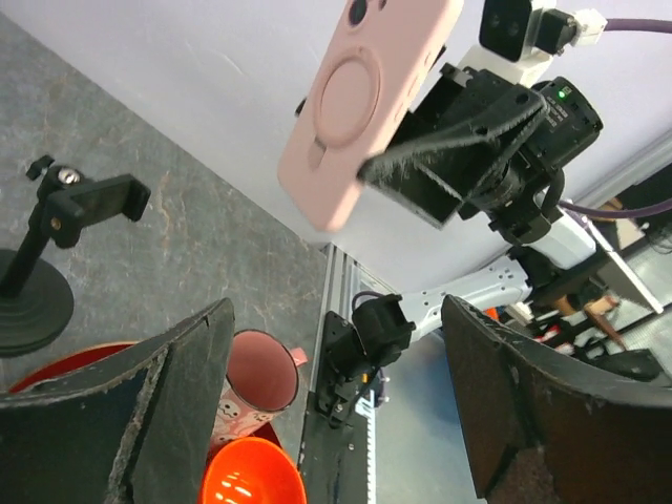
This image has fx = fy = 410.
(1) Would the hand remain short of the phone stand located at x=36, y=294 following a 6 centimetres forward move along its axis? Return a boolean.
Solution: True
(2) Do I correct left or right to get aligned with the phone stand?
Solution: Left
